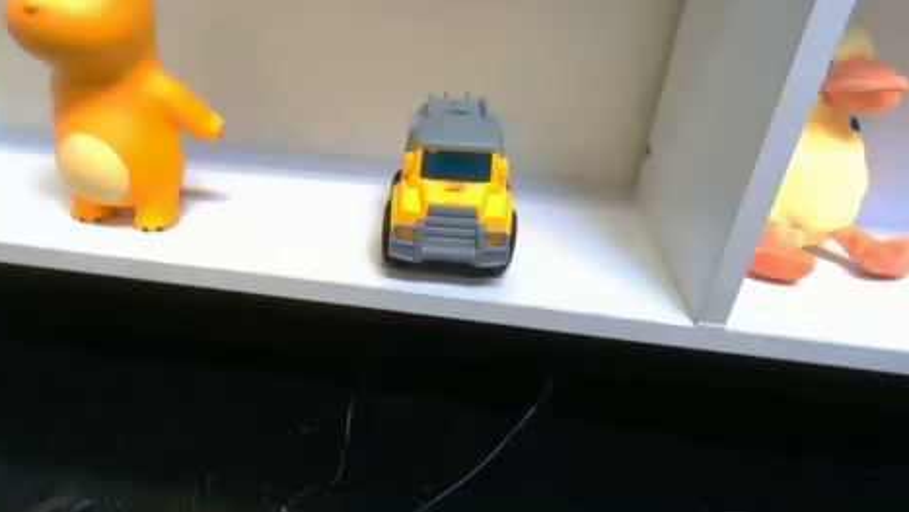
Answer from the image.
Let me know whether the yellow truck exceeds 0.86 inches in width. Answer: yes
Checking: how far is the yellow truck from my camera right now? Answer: 11.4 inches
